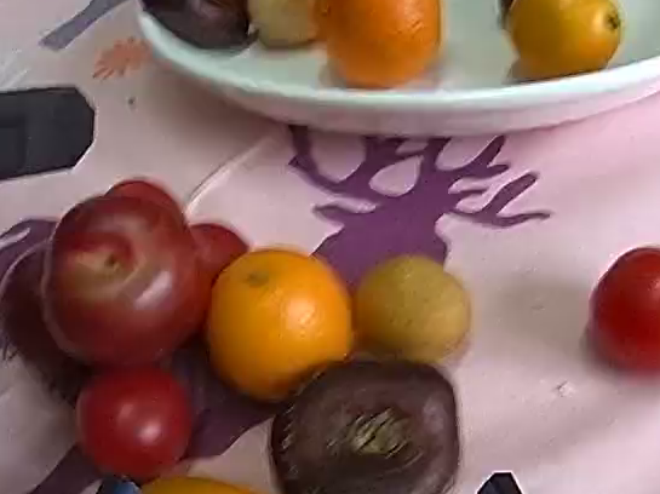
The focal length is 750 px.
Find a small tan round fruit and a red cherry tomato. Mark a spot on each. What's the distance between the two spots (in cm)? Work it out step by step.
Small tan round fruit: at (412, 310), depth ≈ 17.4 cm
Red cherry tomato: at (647, 304), depth ≈ 15.8 cm
Offset across the image ≈ 5.3 cm
Depth offset = 17.4 - 15.8 = 1.6 cm
Total distance = √(offset across the image² + depth offset²) = √(5.3² + 1.6²) = 5.5 cm
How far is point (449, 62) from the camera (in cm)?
25.6
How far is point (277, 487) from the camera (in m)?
0.159
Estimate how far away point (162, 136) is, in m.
0.272
